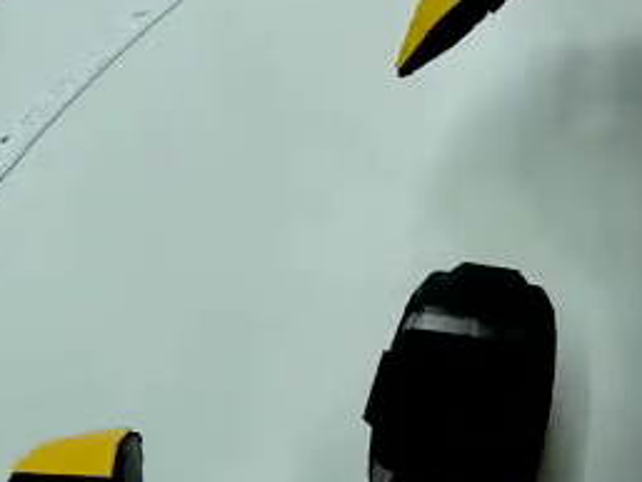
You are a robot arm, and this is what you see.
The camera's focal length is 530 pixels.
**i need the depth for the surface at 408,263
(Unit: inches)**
9.6 inches

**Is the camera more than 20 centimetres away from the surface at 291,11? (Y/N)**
Y

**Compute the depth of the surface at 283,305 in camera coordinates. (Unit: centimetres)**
24.2 centimetres

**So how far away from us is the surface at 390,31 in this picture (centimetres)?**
38.4 centimetres

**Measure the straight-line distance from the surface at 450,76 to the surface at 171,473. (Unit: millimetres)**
288 millimetres

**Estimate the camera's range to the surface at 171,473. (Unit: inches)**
7.9 inches

